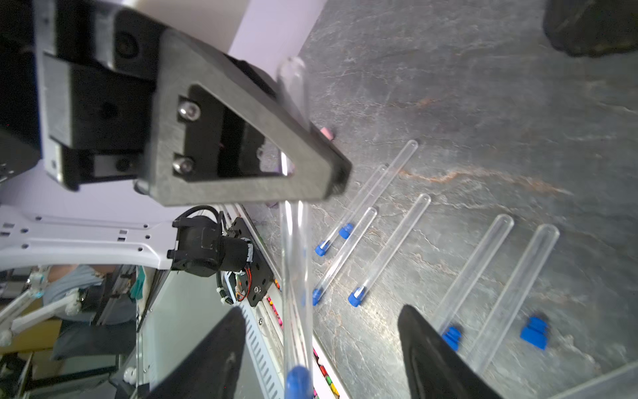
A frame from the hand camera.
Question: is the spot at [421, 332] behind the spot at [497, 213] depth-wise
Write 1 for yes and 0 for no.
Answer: 0

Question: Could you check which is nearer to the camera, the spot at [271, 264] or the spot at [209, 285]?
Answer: spot at [271, 264]

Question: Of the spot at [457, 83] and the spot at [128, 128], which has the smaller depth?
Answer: spot at [128, 128]

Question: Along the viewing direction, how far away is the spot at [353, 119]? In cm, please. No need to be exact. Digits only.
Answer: 39

